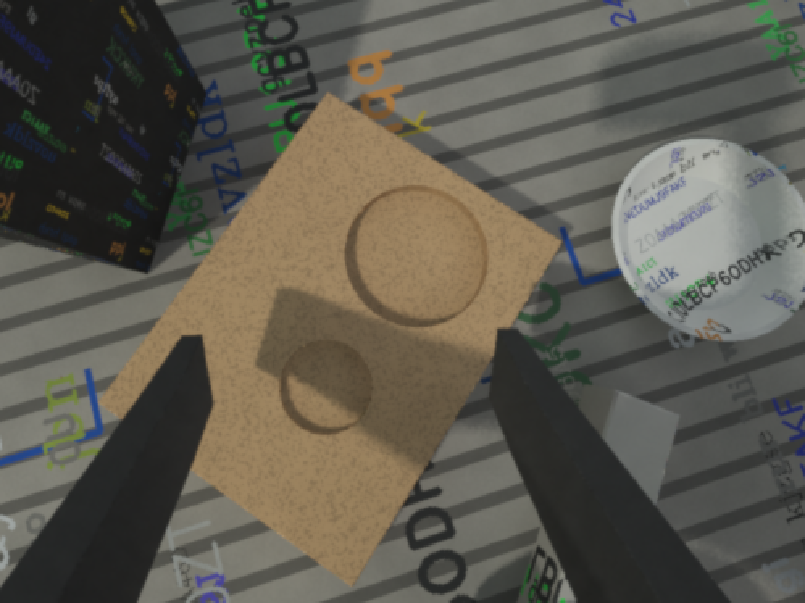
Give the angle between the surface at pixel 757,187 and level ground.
47 degrees
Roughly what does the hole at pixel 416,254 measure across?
4.7 cm
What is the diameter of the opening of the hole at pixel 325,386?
2.9 cm
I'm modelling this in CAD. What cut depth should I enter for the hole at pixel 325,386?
0.4 cm
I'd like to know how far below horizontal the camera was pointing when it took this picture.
82 degrees
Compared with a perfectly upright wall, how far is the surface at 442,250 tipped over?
90 degrees
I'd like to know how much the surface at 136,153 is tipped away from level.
90 degrees
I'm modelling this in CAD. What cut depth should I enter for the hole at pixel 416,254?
0.6 cm
